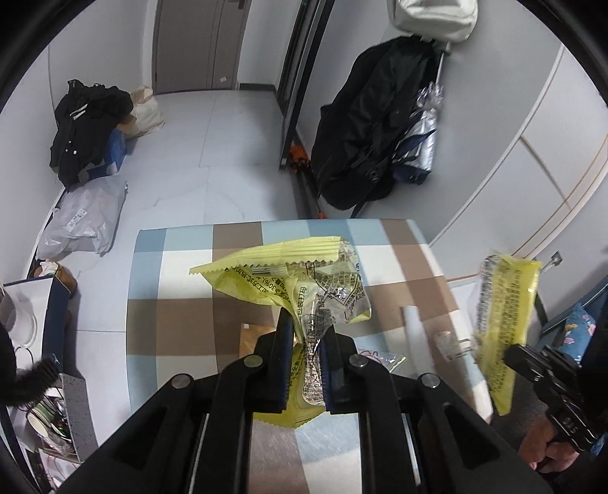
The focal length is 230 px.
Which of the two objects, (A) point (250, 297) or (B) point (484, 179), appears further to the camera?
(B) point (484, 179)

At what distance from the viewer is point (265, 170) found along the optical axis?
41.17 inches

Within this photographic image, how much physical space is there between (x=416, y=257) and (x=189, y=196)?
86.4 cm

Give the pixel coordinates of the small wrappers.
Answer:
(380, 357)

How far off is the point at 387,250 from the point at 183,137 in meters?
1.311

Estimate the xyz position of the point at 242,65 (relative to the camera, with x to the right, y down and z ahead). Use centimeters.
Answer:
(-56.1, -178.0, 154.8)

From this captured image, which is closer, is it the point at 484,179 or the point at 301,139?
the point at 484,179

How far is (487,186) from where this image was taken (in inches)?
12.40

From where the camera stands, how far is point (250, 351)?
21.0 cm

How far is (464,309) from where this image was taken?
86.9 centimetres

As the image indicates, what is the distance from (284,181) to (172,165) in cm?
56.1

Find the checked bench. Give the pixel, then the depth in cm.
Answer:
(182, 315), 21.1 cm

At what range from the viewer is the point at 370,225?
349 mm

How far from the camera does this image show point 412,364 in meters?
0.240

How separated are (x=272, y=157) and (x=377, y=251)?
0.981 m

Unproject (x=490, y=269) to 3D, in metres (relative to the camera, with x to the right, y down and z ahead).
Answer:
(0.151, 0.008, 0.145)

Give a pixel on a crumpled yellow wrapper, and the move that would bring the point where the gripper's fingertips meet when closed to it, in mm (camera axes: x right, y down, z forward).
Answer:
[289, 273], offset (-6, -28, -29)

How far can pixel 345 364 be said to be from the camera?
0.073 metres

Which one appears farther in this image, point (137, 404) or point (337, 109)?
point (337, 109)

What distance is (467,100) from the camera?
277 millimetres
